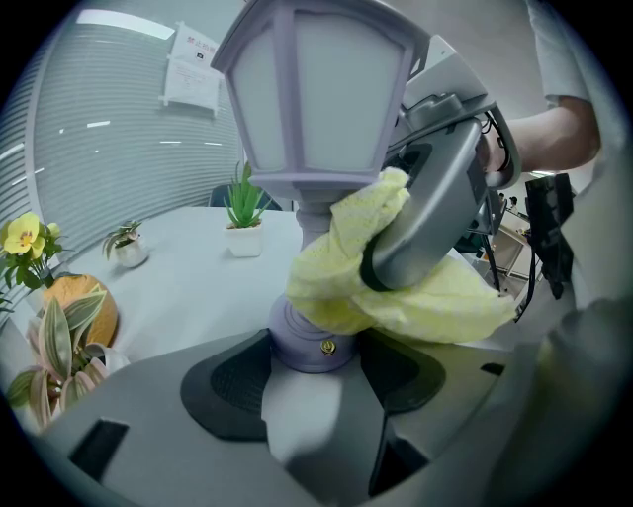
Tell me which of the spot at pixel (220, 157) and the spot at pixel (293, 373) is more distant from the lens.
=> the spot at pixel (220, 157)
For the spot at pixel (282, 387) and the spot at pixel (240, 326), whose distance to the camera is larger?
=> the spot at pixel (240, 326)
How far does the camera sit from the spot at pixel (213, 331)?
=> around 0.104 meters
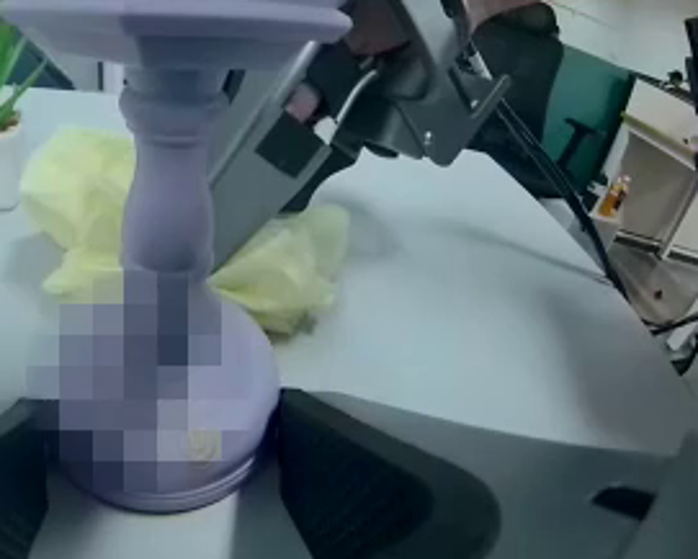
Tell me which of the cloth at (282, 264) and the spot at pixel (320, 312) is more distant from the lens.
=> the spot at pixel (320, 312)
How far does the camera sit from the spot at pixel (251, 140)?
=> around 0.109 meters
